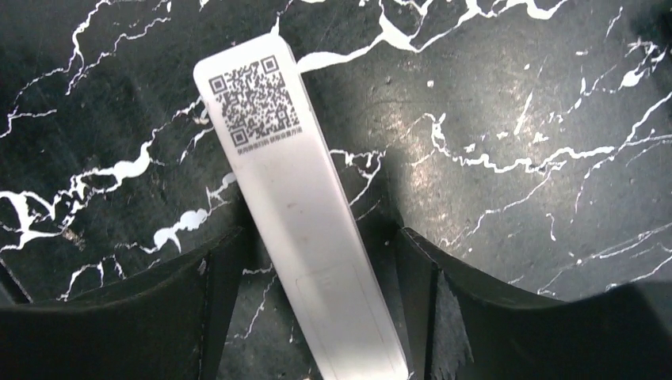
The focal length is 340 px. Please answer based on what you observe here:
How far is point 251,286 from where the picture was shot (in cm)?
15.9

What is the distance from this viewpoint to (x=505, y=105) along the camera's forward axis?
0.141 m

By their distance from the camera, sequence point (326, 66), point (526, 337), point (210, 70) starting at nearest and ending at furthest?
point (526, 337) < point (210, 70) < point (326, 66)

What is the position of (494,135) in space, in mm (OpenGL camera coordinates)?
(66, 24, -144)

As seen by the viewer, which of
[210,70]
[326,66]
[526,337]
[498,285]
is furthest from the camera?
[326,66]

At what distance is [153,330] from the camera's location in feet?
0.237

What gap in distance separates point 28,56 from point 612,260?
0.873 feet

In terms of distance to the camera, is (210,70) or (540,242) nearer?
(210,70)

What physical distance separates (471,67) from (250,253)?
12.3 centimetres

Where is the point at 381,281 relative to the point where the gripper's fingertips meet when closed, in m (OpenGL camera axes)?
(0.028, -0.023, -0.008)

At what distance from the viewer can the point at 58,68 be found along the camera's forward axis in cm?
13.9

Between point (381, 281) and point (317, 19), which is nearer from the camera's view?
point (317, 19)

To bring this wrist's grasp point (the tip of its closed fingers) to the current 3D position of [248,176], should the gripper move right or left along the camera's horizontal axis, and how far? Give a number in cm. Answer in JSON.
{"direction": "left", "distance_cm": 2.4}

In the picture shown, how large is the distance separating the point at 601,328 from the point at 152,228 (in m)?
0.161

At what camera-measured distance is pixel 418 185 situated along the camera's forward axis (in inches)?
5.84

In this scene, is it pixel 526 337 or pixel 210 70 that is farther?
pixel 210 70

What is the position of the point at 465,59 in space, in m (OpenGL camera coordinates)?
(0.052, 0.054, -0.137)

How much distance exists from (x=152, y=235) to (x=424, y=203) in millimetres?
122

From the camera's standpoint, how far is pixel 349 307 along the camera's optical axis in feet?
0.459

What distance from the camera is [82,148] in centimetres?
14.6

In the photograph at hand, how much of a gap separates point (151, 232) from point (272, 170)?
0.233ft

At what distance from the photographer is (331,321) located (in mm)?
141

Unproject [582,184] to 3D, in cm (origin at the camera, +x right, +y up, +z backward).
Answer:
(10.7, 0.4, -14.8)

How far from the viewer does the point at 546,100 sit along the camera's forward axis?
14.0 centimetres

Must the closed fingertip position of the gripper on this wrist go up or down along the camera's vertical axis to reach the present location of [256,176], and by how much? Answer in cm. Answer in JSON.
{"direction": "up", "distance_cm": 2.4}

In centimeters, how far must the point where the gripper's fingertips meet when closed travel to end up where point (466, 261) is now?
6.8

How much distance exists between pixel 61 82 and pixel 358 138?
4.93 inches
